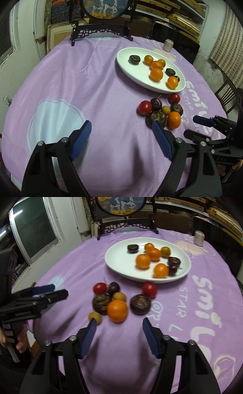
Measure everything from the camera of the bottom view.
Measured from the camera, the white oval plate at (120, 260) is 0.274 m away.
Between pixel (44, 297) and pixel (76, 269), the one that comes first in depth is pixel (44, 297).
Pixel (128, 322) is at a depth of 0.162 m.
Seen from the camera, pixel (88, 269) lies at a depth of 0.268 m.
